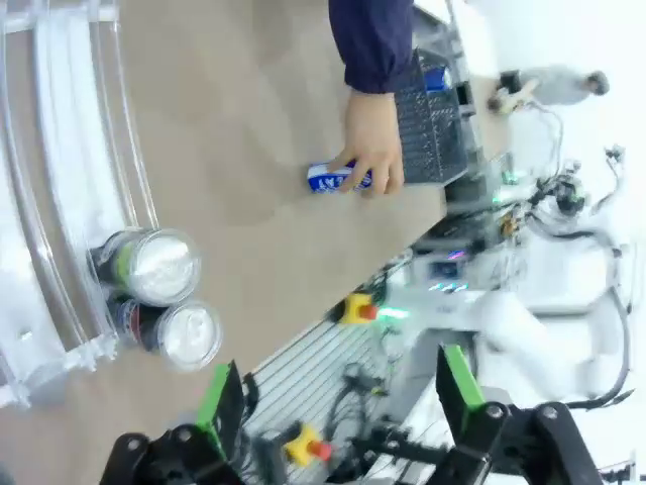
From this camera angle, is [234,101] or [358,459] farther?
[358,459]

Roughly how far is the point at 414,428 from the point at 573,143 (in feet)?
12.83

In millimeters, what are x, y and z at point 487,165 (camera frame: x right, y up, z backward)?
(1150, 703, -2451)

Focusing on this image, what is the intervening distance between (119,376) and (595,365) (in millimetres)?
964

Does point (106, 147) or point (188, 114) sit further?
point (188, 114)

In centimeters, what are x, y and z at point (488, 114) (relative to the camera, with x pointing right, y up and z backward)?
(124.2, 115.2, -253.8)

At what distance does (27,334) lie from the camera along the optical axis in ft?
0.85

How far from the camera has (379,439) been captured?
3.336 ft

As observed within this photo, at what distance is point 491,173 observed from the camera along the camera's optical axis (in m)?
2.51

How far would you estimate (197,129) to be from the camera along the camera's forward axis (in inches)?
16.53

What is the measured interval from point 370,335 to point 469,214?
2.03m

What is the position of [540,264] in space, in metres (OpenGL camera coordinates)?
(1.726, -0.025, -2.661)

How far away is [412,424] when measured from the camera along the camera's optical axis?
1.03 metres

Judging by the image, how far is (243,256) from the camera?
0.49 meters

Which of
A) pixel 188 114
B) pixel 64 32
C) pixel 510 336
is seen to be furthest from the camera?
pixel 510 336

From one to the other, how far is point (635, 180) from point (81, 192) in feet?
15.48

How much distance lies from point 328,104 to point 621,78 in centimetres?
421.6

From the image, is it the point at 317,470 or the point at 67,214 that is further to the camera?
the point at 317,470

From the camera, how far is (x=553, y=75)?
3.20 m

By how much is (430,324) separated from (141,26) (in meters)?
0.94

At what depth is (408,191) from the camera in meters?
0.90

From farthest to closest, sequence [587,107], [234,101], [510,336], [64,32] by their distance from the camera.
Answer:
1. [587,107]
2. [510,336]
3. [234,101]
4. [64,32]

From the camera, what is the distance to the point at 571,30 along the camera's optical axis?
284.1cm
